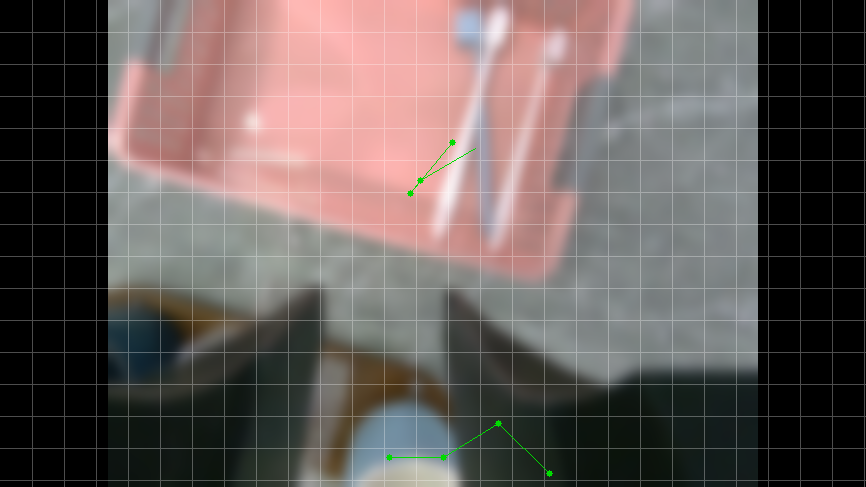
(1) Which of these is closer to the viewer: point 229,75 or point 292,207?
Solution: Point 292,207
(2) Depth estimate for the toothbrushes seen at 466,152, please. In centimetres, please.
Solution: 35.4cm
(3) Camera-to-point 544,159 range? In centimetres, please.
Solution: 34.0cm
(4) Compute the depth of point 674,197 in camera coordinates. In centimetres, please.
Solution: 39.7cm
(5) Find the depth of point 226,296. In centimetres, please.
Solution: 34.8cm
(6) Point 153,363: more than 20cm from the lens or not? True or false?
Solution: True
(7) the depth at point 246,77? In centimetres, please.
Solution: 34.0cm
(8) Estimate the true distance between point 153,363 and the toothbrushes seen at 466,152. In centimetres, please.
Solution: 26.6cm
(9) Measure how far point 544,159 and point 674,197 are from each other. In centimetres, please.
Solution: 13.9cm
